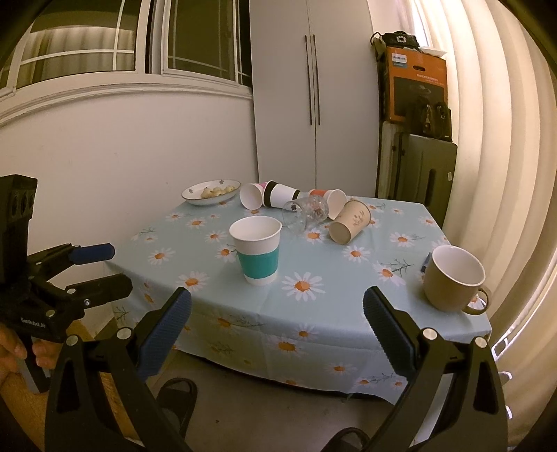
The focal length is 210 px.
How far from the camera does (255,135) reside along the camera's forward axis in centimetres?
175.5

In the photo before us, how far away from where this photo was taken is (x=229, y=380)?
0.529 m

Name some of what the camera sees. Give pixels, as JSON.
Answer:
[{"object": "brown mug", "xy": [453, 278]}]

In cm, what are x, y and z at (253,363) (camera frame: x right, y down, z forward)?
(-4.4, 26.0, 36.1)

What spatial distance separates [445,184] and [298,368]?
1237 mm

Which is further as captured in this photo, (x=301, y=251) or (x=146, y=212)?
(x=146, y=212)

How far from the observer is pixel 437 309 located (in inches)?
9.39

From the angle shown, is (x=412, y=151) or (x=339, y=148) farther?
(x=339, y=148)

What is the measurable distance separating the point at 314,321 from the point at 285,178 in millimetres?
1632

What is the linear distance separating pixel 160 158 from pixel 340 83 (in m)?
1.352

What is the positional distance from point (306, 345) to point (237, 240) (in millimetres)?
181

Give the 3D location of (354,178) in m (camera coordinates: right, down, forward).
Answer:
(0.633, -0.421, 1.608)

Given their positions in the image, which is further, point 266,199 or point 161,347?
point 266,199

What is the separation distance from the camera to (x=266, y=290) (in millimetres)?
321

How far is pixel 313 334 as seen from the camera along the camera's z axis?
0.851 ft

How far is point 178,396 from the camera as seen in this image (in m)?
0.445

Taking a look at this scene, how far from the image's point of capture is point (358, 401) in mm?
432

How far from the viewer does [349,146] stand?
1497 millimetres
